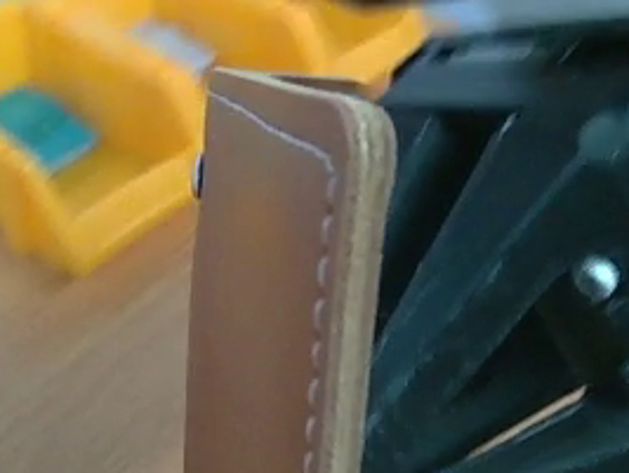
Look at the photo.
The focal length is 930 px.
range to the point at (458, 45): 0.19 m
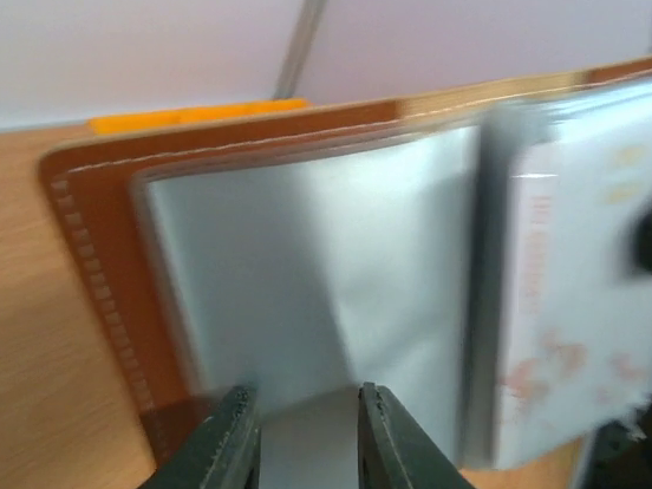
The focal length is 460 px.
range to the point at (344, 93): 0.86 m
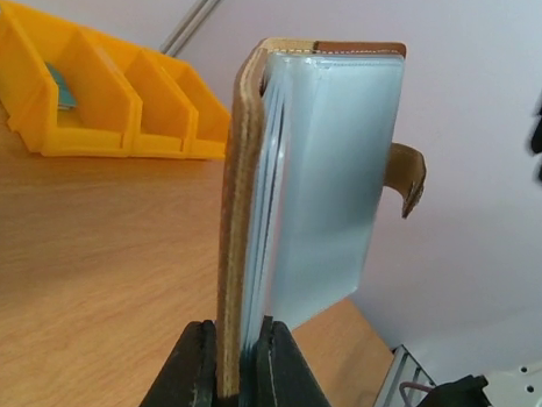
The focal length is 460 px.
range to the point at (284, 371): 0.07 m
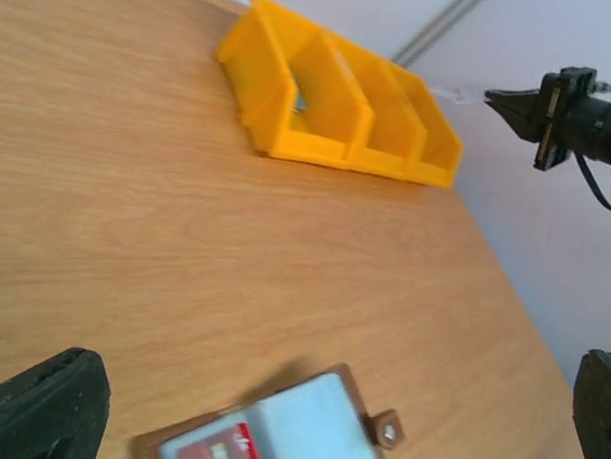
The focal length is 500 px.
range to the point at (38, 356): 0.28 m
